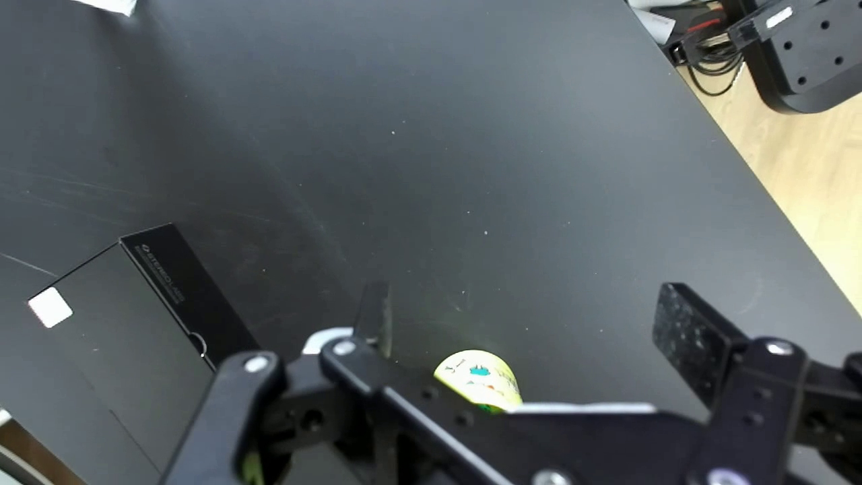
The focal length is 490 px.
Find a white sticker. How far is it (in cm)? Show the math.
Pixel: (50, 308)
Edge pixels: (40, 292), (60, 322)
Size in the image = sqrt((60 - 40)**2 + (322 - 292)**2) = 36 px
Physical size ~ 2.8 cm
Depth = focal length * physical size / size in the image = 490 * 2.8 / 36 = 38.1 cm
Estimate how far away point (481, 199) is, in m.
0.45
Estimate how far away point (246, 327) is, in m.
0.47
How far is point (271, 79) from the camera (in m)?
0.43
